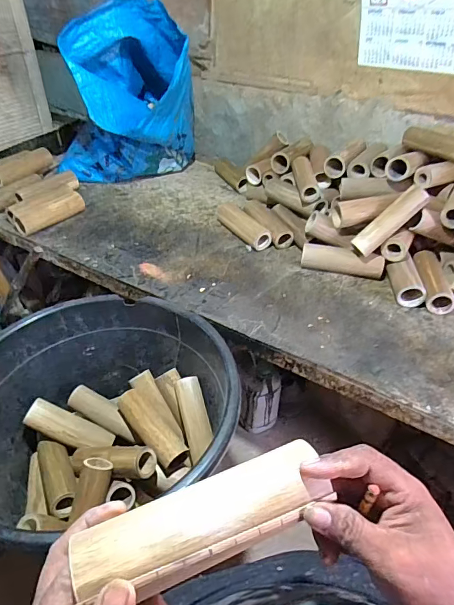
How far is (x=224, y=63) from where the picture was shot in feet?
4.322

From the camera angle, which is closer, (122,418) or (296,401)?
(122,418)

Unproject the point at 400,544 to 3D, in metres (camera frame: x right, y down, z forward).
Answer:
(0.110, 0.153, 0.260)

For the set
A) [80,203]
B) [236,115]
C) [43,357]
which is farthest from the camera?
[236,115]

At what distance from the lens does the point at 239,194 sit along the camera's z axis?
1.265 m

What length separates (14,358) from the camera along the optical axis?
2.656 ft

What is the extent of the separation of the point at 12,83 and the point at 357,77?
1.016 m

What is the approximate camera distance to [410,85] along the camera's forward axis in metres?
1.062

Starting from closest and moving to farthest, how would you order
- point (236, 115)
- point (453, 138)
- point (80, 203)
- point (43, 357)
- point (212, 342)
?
point (212, 342) < point (43, 357) < point (453, 138) < point (80, 203) < point (236, 115)

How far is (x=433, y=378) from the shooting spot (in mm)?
713

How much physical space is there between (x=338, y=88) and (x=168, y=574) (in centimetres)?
125.2

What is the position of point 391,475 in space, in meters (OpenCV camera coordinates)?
(0.112, 0.117, 0.278)

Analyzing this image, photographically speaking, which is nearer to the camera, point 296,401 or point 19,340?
point 19,340

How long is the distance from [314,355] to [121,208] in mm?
725

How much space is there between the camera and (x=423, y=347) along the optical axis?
30.43 inches

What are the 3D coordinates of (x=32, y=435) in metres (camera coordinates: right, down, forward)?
(-0.418, 0.286, 0.884)

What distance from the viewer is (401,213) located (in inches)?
34.62

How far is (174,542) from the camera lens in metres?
0.257

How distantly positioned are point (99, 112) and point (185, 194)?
334 mm

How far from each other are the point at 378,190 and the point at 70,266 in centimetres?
76.6

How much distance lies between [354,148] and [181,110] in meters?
0.492

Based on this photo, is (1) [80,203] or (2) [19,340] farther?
(1) [80,203]

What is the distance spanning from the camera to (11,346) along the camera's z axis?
2.611 feet
